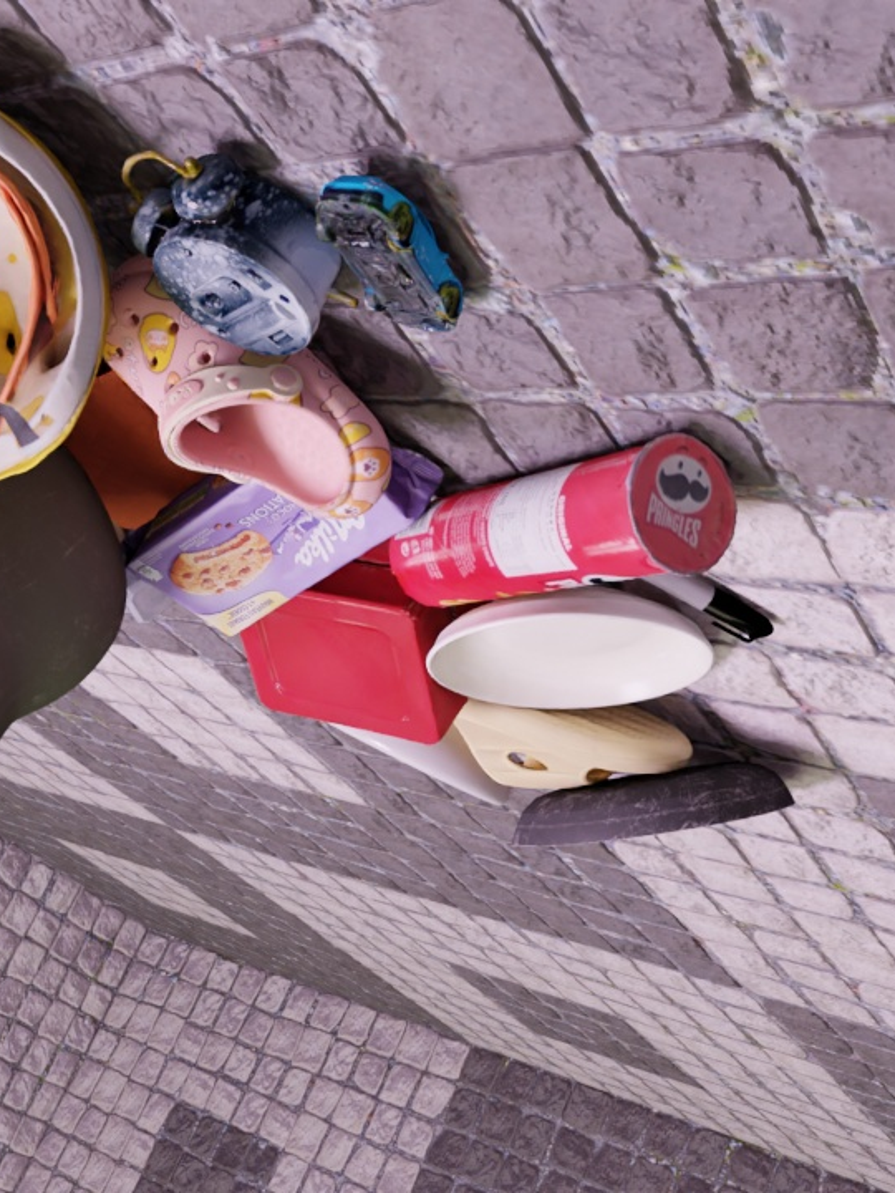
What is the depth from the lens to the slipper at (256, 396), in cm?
82.9
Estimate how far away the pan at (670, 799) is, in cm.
118.2
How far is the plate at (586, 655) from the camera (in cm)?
97.8
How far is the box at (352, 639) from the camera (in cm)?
106.2
